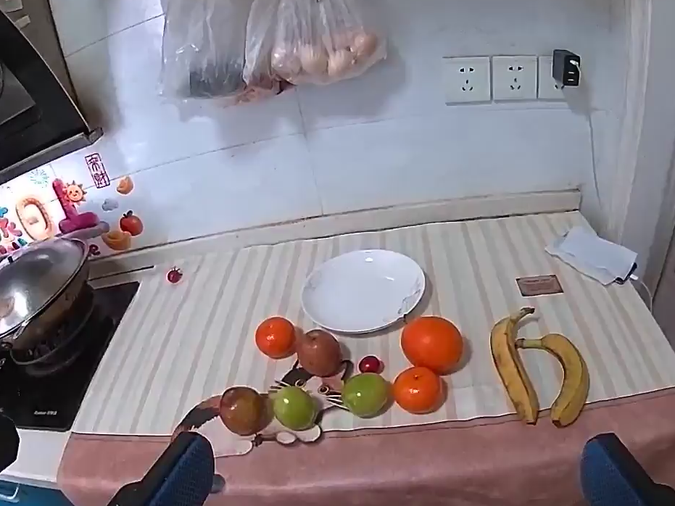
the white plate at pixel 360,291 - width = 0.208 meters.
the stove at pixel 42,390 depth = 0.668 meters.
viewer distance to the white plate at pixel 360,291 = 0.777 meters.
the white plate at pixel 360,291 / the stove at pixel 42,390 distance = 0.671 meters.
